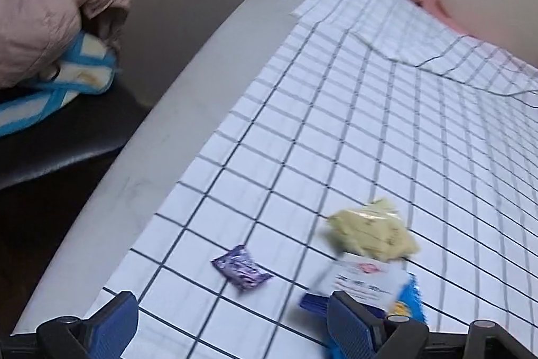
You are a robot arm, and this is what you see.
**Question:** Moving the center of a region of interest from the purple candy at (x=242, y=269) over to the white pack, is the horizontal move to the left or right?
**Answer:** right

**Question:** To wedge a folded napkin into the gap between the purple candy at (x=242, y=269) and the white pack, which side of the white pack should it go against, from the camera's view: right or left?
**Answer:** left

